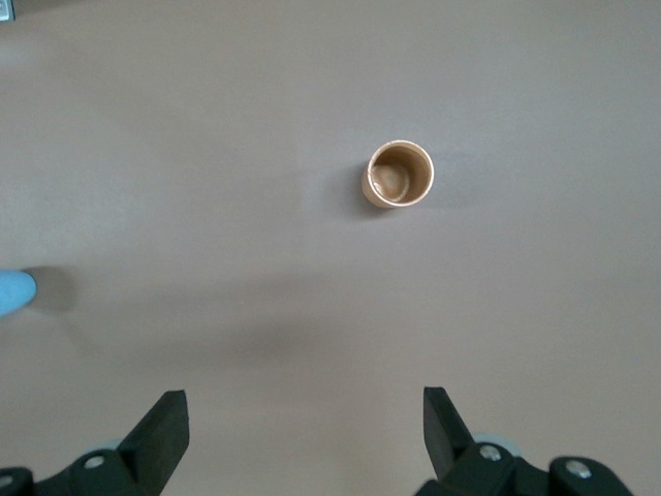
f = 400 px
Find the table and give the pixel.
column 306, row 404
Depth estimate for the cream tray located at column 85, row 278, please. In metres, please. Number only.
not visible
